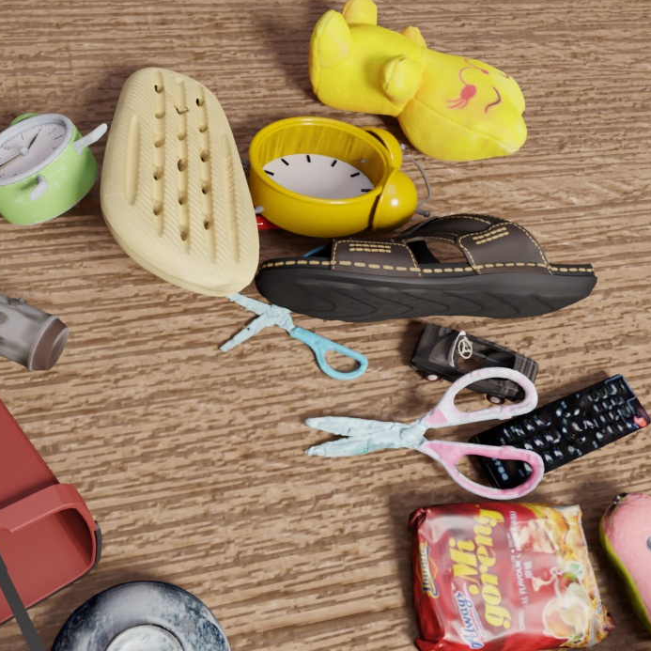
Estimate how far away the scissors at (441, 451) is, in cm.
61.8
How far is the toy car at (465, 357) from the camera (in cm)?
64.7
